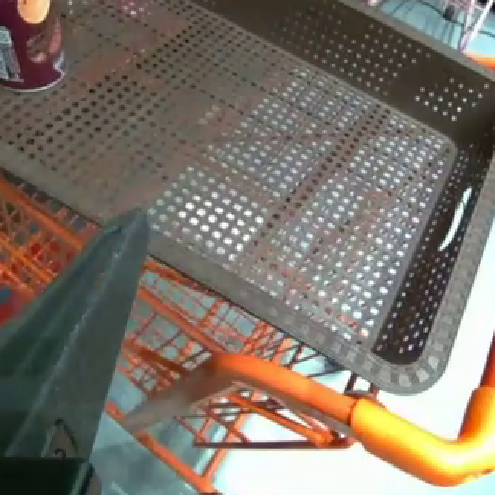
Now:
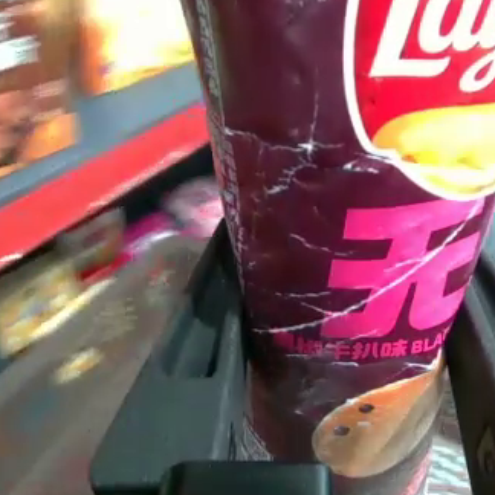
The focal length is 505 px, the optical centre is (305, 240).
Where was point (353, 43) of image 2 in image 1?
out of view
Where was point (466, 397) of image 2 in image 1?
on the gripper
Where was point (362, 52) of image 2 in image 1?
out of view
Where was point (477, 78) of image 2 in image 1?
out of view
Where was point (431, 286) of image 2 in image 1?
out of view
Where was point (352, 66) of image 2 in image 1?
out of view
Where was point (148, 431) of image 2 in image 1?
on the gripper
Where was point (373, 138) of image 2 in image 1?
out of view
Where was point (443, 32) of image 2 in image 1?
out of view
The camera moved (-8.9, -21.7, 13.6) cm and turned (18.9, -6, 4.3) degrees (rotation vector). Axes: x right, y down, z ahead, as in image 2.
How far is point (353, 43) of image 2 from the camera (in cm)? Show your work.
Match in image 1: out of view, so can't triangulate
Depth by eye ≈ 5.4 cm
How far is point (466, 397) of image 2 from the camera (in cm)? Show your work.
Match in image 1: it moves with the camera, so can't triangulate
Depth by eye ≈ 9.1 cm
